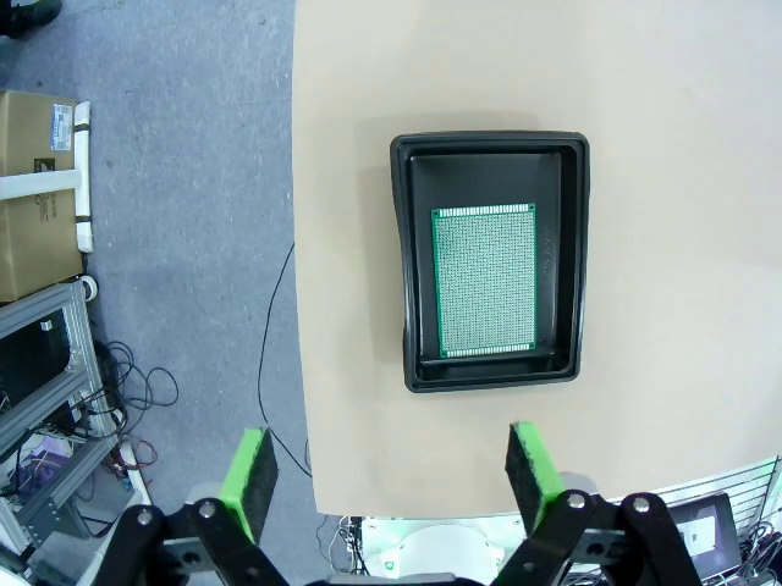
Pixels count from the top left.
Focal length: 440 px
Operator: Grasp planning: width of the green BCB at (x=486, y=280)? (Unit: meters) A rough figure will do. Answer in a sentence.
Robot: The physical width of the green BCB at (x=486, y=280) comes out to 0.08 meters.
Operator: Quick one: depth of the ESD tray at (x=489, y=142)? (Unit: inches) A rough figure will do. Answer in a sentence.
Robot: From where the picture was taken, the ESD tray at (x=489, y=142) is about 11 inches away.
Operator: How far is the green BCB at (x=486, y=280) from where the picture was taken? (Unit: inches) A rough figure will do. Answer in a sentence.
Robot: The green BCB at (x=486, y=280) has a depth from the camera of 13 inches.
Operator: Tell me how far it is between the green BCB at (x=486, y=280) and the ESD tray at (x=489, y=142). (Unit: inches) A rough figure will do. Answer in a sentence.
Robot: The vector from the green BCB at (x=486, y=280) to the ESD tray at (x=489, y=142) has a length of 4 inches.
